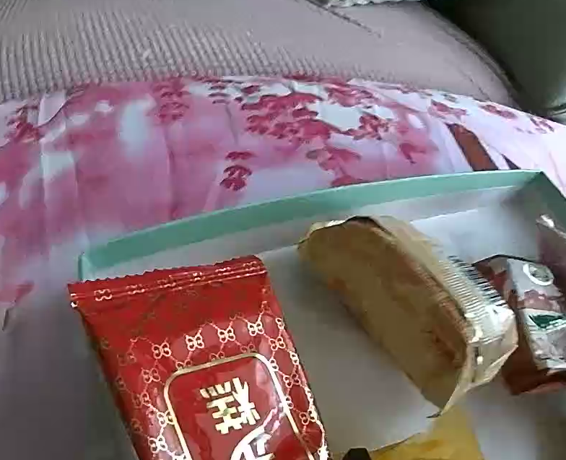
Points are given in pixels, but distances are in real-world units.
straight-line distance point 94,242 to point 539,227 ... 235 millimetres
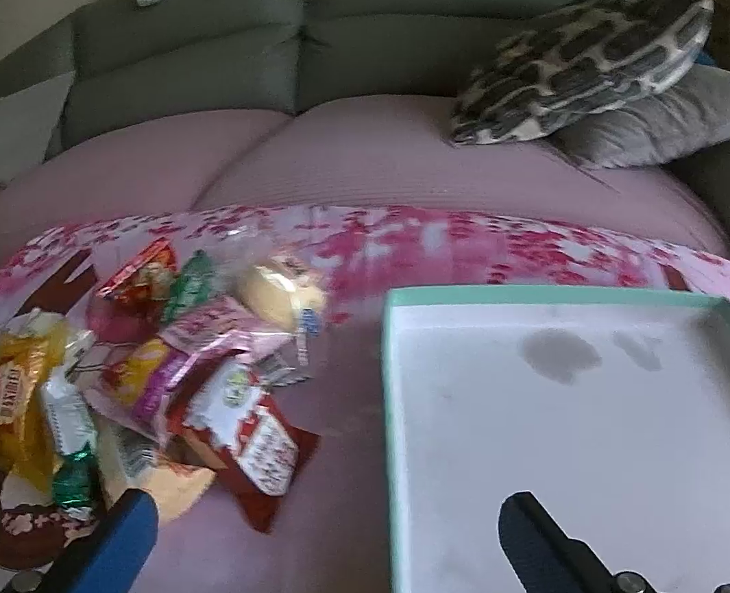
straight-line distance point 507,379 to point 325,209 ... 262 millimetres
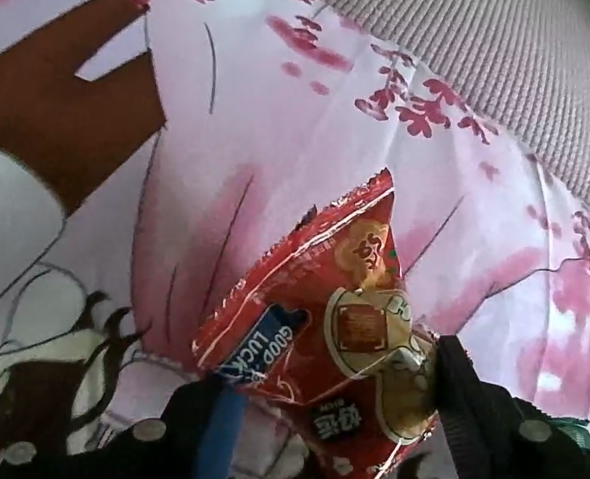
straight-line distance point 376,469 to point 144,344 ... 81 millimetres
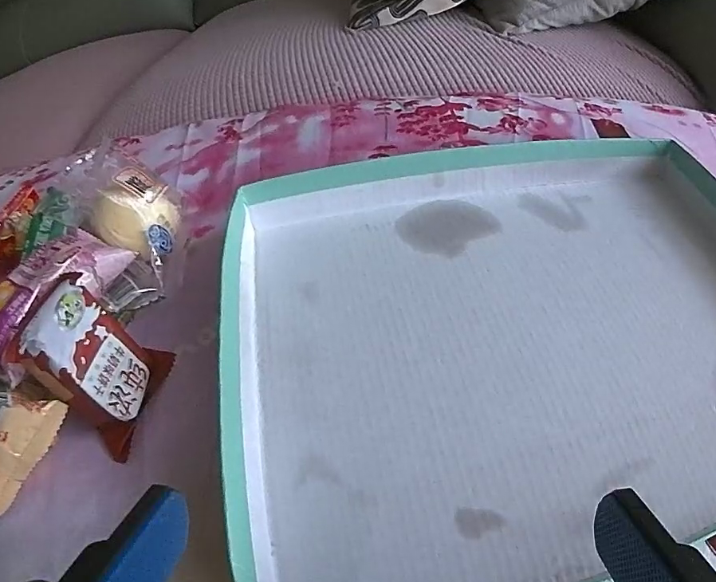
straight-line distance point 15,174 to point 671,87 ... 721 millimetres
